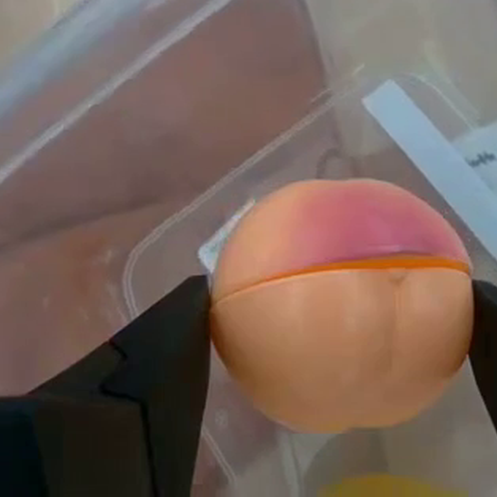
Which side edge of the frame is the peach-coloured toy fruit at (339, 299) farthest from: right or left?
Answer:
left
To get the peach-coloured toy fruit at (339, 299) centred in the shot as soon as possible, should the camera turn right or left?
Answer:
right
